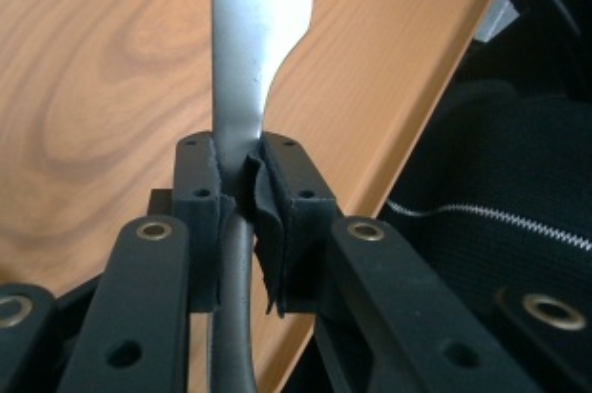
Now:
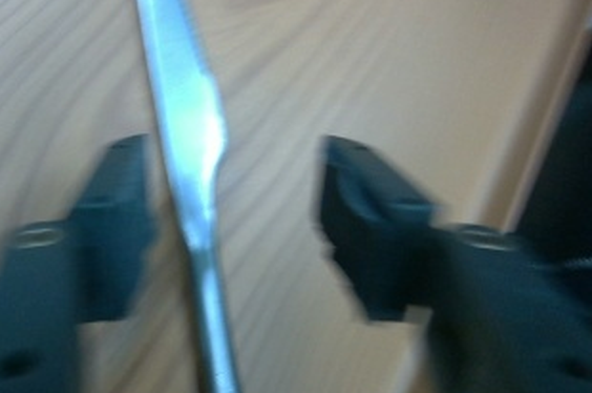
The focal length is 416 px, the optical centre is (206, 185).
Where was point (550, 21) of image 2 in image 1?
[453, 23]
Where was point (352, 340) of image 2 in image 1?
hidden
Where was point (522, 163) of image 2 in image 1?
[418, 127]
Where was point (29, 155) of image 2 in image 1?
[53, 70]
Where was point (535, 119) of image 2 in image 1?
[432, 96]
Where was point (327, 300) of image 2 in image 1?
hidden
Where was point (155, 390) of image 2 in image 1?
hidden
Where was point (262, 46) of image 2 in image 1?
hidden
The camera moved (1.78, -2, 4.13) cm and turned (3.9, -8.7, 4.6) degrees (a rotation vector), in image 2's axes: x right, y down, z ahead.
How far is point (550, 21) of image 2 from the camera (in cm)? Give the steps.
In image 1: (453, 23)
Lens distortion: small
Without the rotation = (453, 23) rotated by (-3.9, 8.7, -4.6) degrees = (524, 16)
Parallax in x = 524 - 550 = -26 px
Pixels from centre = 524 - 206 = 318 px
Depth = (focal length × move right - pixels from centre × move ahead) / parallax = (416 × 1.78 - 318 × 4.13) / (-26) = (740.48 - 1313.34) / (-26) = -572.86 / (-26) = 22.0 cm
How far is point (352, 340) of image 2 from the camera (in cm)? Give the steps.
In image 1: hidden, so can't triangulate
Depth ≈ 15.4 cm
